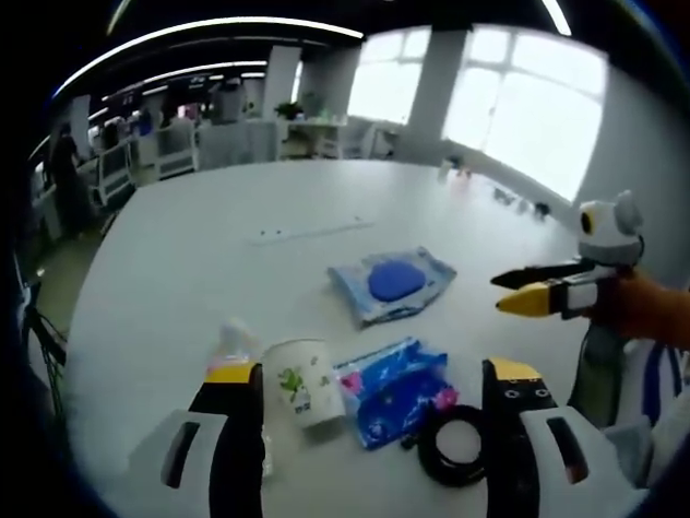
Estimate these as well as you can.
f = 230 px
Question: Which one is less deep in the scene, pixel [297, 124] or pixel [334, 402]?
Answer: Pixel [334, 402]

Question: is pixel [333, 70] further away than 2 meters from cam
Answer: Yes

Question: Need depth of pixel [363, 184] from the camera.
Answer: About 0.793 meters

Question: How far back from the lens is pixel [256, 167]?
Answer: About 0.830 meters

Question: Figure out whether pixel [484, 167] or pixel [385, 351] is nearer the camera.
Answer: Pixel [385, 351]

